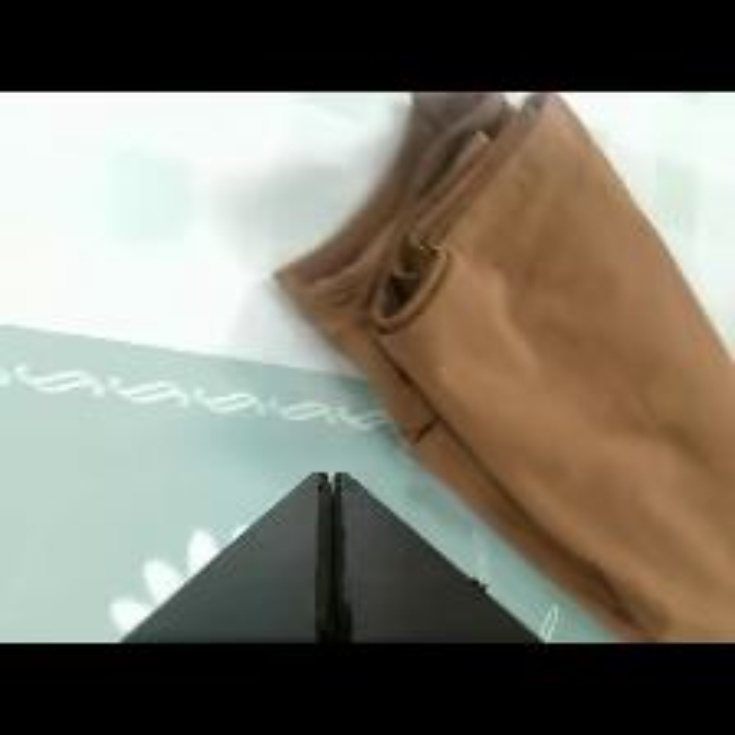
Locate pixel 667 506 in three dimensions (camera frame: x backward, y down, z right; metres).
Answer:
(-0.396, 0.064, 0.164)

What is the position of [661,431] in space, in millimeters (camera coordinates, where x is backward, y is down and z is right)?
(-399, 26, 161)

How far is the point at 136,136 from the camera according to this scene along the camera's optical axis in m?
0.317

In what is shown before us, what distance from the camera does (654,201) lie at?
46.2 centimetres

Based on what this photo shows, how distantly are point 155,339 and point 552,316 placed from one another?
183 millimetres

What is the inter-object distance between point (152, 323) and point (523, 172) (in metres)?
0.177

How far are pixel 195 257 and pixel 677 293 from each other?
0.796ft

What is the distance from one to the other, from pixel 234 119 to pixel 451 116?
113 mm

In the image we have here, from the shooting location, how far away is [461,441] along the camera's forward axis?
14.34 inches

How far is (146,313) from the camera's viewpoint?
1.045 ft

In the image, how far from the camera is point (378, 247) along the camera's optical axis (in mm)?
353

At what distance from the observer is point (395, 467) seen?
1.231 feet

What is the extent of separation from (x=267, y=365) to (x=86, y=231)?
0.092 meters

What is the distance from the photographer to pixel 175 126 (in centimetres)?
32.5

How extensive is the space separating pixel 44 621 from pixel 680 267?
1.294 feet

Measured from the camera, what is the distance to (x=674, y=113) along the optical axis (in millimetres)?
471

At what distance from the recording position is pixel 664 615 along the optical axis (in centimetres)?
40.3

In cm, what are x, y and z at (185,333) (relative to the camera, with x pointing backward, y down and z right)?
(-32.6, -2.0, -6.5)
